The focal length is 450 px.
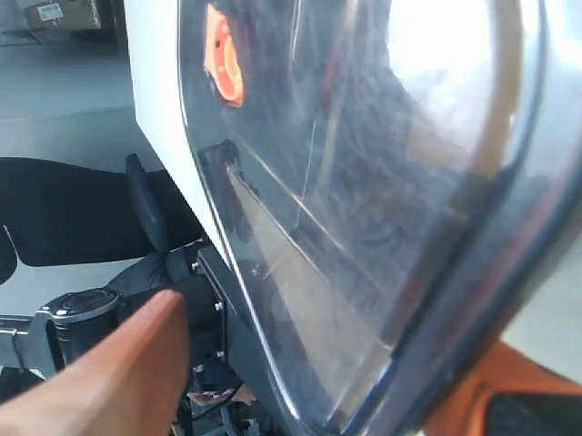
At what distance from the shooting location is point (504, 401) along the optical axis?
0.065 meters

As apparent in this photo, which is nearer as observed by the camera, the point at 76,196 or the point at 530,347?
the point at 530,347

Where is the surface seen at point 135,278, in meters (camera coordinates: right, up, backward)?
(-0.412, -0.212, -1.203)

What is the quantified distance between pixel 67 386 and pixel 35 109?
5.148ft

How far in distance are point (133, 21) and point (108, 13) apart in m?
1.144

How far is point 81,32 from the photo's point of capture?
1.731 meters

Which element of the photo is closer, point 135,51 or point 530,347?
point 530,347

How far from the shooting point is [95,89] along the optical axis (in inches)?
61.12

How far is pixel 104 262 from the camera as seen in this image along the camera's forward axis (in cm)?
147.5

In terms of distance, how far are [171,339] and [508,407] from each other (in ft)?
0.207

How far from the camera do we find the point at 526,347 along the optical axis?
169mm

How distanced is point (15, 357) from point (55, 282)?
3.632 ft

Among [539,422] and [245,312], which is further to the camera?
[245,312]

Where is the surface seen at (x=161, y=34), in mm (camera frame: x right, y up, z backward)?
(-150, 191, -524)

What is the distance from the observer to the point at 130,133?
1498 millimetres

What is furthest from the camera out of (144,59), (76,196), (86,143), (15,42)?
(15,42)

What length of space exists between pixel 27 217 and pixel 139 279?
359mm

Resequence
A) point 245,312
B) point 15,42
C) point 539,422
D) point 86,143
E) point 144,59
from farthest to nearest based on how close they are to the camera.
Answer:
point 15,42
point 86,143
point 144,59
point 245,312
point 539,422

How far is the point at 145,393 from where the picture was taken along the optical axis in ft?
0.233

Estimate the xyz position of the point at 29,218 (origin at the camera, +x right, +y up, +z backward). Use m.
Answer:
(-0.718, -0.053, -1.246)

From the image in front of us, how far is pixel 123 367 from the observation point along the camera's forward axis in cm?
7.9

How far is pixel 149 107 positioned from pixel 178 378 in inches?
24.78

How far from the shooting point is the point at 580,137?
0.142 meters
